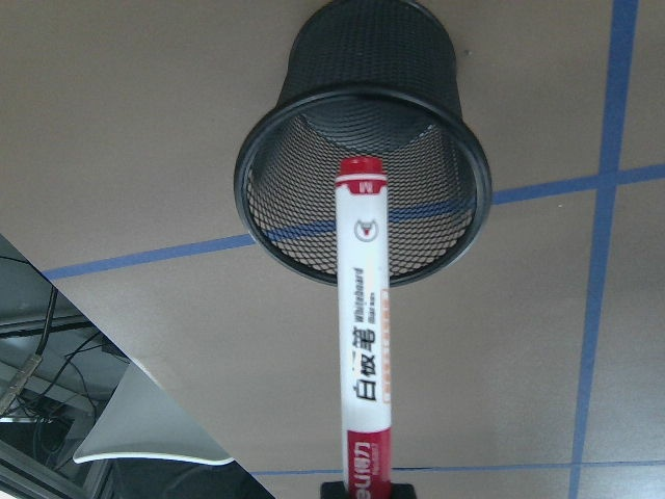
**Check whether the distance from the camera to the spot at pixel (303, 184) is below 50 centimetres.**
Yes.

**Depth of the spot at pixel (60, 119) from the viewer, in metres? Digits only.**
0.281

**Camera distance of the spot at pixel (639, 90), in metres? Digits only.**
0.234

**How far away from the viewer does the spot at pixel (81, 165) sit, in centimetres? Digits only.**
30.3

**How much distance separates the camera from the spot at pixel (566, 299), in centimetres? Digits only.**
34.4

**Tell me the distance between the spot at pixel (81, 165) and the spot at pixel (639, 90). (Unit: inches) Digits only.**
12.4

